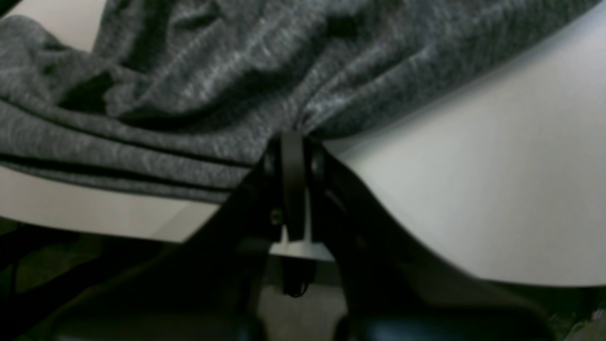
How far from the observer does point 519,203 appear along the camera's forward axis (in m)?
0.111

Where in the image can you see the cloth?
(278, 113)

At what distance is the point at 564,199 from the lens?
0.108m

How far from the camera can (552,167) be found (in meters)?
0.108

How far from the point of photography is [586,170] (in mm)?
105

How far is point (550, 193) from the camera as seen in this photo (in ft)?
0.356

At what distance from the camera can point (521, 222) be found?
0.364ft

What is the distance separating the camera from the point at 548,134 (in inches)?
4.22

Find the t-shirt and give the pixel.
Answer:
(199, 85)

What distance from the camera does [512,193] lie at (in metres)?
0.111

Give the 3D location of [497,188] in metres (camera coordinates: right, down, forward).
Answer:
(0.084, 0.008, 0.112)

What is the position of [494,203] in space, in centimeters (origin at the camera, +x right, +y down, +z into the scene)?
(8.2, 1.4, 11.2)
